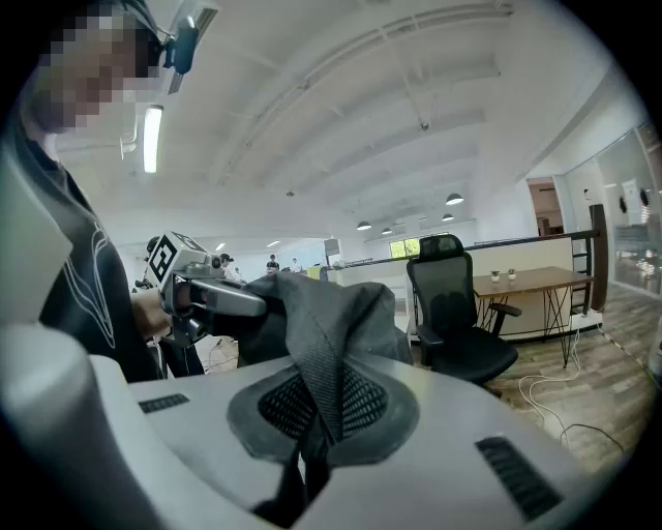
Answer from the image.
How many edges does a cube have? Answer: Twelve.
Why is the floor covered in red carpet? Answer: It isn't; the floor has a wood-plank look.
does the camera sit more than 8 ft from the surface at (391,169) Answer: Yes
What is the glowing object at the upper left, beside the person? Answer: A long ceiling light.
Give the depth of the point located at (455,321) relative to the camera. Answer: Approximately 3.0 ft
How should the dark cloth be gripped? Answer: Pinch a fold gently and lift slowly.
